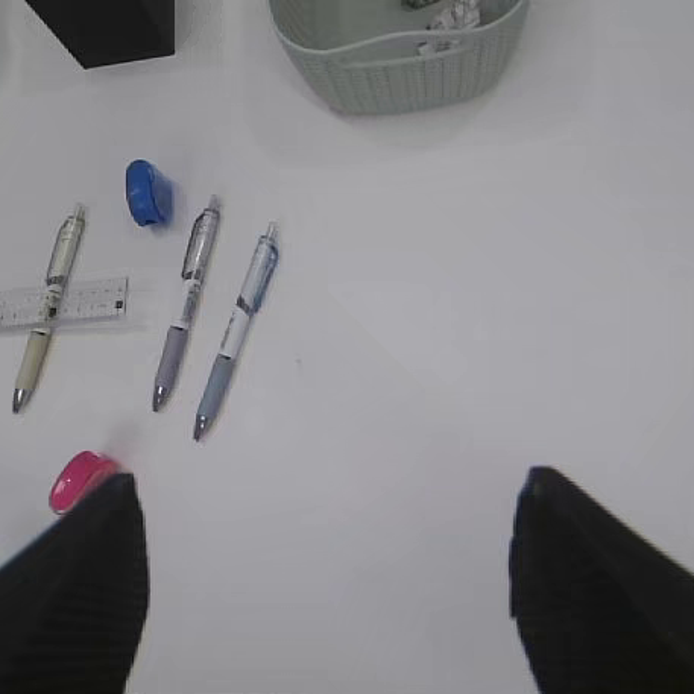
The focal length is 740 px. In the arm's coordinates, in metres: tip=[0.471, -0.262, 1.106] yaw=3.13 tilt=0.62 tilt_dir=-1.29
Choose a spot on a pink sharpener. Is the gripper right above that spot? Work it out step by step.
Pink sharpener: pixel (87, 471)
Spot straight below the gripper: (426, 465)
Error right in the image ~ -0.202 m
Error up in the image ~ 0.000 m
Image right, in the arm's axes = (cos(yaw), sin(yaw)) = (cos(3.13), sin(3.13)) = (-1.000, 0.012)
Image up, in the arm's axes = (-sin(yaw), cos(yaw)) = (-0.012, -1.000)
Move = error right * image right + error up * image up = -0.202 * (-1.000, 0.012) + 0.000 * (-0.012, -1.000) = (0.202, -0.002) m
New position = tip + move = (0.471, -0.262) + (0.202, -0.002) = (0.673, -0.264) m
Length of the move = sqrt(0.202**2 + (-0.002)**2) = 0.202 m
Lined up (within 0.02 m)? 0.202 >= 0.02, so no
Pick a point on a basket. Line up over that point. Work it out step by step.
Basket: pixel (353, 49)
Spot straight below the gripper: (426, 465)
Error right in the image ~ -0.030 m
Error up in the image ~ 0.226 m
Image right, in the arm's axes = (cos(yaw), sin(yaw)) = (cos(3.13), sin(3.13)) = (-1.000, 0.012)
Image up, in the arm's axes = (-sin(yaw), cos(yaw)) = (-0.012, -1.000)
Move = error right * image right + error up * image up = -0.030 * (-1.000, 0.012) + 0.226 * (-0.012, -1.000) = (0.027, -0.226) m
New position = tip + move = (0.471, -0.262) + (0.027, -0.226) = (0.498, -0.488) m
Length of the move = sqrt(0.027**2 + (-0.226)**2) = 0.228 m
Lined up to begin with (within 0.02 m)? 0.228 >= 0.02, so no
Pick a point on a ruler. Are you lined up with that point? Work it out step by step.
Ruler: pixel (93, 299)
Spot straight below the gripper: (426, 465)
Error right in the image ~ -0.222 m
Error up in the image ~ 0.113 m
Image right, in the arm's axes = (cos(yaw), sin(yaw)) = (cos(3.13), sin(3.13)) = (-1.000, 0.012)
Image up, in the arm's axes = (-sin(yaw), cos(yaw)) = (-0.012, -1.000)
Move = error right * image right + error up * image up = -0.222 * (-1.000, 0.012) + 0.113 * (-0.012, -1.000) = (0.221, -0.116) m
New position = tip + move = (0.471, -0.262) + (0.221, -0.116) = (0.692, -0.378) m
Length of the move = sqrt(0.221**2 + (-0.116)**2) = 0.250 m
Lined up (within 0.02 m)? 0.250 >= 0.02, so no
